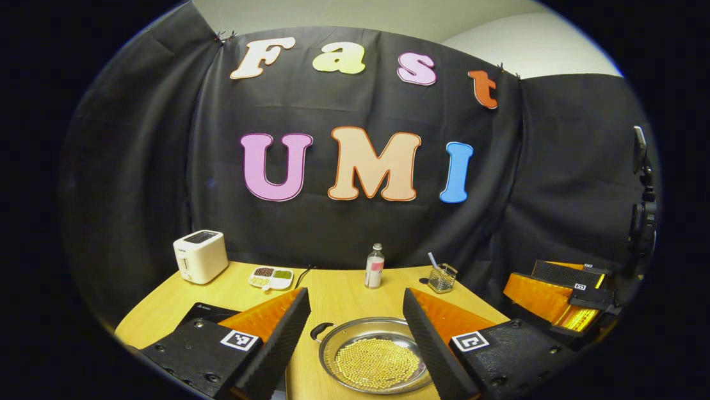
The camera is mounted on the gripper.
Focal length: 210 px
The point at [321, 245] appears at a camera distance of 79.7 centimeters.
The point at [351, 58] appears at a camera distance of 65.7 centimeters.
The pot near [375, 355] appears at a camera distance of 31.1 centimeters.
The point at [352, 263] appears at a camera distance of 81.7 centimeters.
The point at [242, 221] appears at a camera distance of 76.4 centimeters.
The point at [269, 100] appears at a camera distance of 67.5 centimeters.
